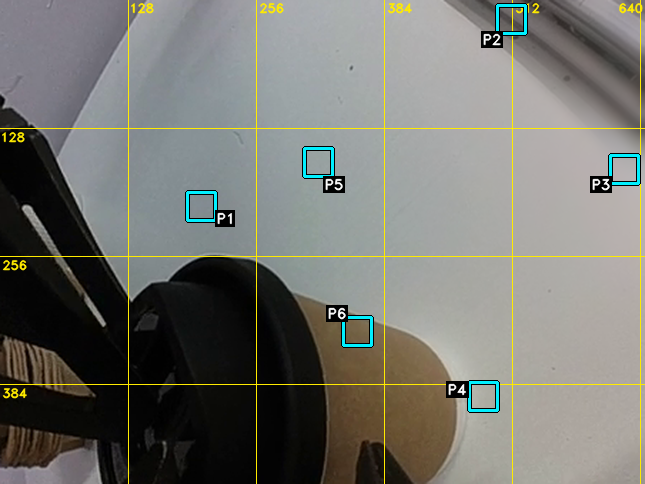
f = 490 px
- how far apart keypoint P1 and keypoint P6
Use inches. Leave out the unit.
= 8.4
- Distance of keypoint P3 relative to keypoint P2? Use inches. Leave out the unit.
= 3.8
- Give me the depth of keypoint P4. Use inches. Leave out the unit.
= 6.4
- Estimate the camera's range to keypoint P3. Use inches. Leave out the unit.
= 5.6
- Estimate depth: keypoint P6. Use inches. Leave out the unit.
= 5.4
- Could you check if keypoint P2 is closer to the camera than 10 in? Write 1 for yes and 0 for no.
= 1
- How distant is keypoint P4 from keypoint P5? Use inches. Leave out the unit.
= 5.6
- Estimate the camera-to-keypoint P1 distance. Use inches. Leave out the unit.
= 12.7
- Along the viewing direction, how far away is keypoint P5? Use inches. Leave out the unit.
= 9.8
